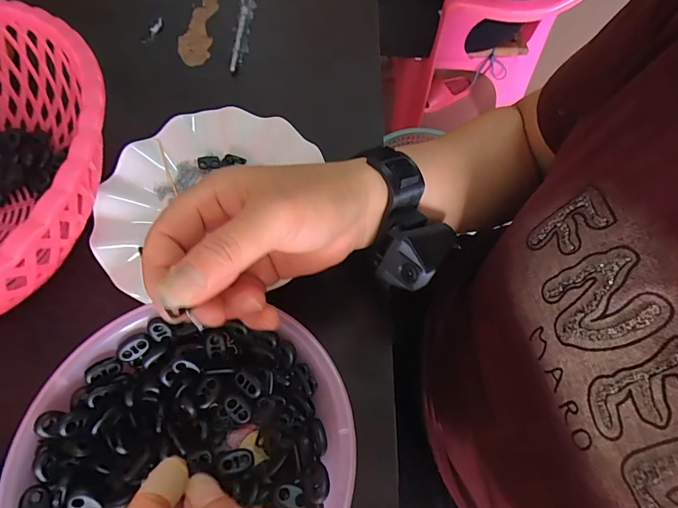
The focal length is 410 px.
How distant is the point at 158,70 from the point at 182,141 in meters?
0.15

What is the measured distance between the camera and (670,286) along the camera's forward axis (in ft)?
0.56

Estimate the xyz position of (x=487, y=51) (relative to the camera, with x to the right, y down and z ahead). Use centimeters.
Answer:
(36.6, -50.1, 98.8)

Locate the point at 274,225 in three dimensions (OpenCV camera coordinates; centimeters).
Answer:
(-3.1, -1.4, 20.0)

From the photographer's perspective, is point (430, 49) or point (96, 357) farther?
point (430, 49)

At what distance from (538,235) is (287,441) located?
0.20m

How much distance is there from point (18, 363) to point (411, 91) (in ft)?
3.29

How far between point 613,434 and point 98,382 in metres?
0.29

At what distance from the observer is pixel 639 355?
7.27 inches

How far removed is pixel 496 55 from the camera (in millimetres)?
1000

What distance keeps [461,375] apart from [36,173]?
395mm

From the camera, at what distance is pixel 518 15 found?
34.62 inches

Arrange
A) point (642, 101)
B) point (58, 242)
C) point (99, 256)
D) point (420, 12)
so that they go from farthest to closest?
1. point (420, 12)
2. point (99, 256)
3. point (58, 242)
4. point (642, 101)

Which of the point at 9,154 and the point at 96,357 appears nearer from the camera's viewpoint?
the point at 96,357

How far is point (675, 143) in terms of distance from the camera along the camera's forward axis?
0.18 metres

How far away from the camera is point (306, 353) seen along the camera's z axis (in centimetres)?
27.2

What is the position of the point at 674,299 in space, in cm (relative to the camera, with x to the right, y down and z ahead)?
(14.2, 1.9, 17.1)

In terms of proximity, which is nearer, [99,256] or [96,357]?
[96,357]

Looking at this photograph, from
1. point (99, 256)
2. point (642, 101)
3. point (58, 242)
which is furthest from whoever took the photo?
point (99, 256)

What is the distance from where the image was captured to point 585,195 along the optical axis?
21.3cm

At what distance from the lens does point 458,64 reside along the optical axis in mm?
1003

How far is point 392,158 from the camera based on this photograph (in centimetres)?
25.9

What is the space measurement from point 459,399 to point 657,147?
23.6 centimetres
